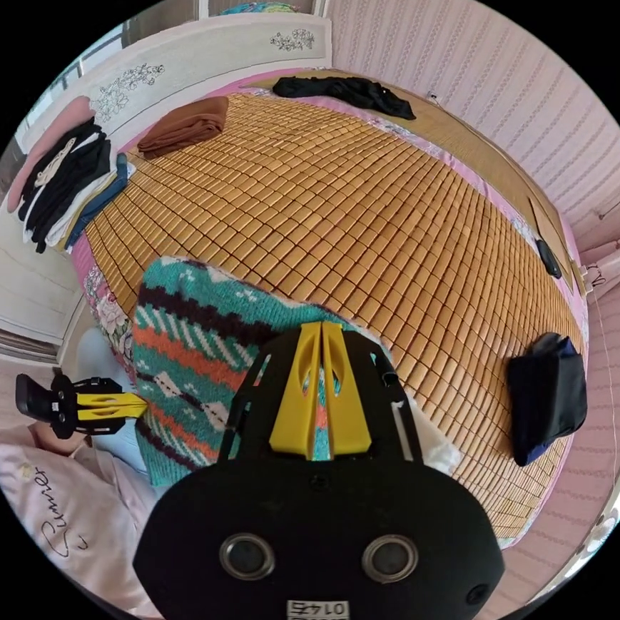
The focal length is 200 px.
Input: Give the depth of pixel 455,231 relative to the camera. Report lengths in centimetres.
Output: About 39.9 centimetres
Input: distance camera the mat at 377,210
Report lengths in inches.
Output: About 15.4 inches
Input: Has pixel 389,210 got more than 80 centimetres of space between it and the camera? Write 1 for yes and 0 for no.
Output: 0
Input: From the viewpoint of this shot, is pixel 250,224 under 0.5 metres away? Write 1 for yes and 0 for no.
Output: 1
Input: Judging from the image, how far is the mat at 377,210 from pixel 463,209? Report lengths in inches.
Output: About 12.1 inches
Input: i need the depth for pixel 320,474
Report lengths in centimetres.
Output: About 4.3 centimetres
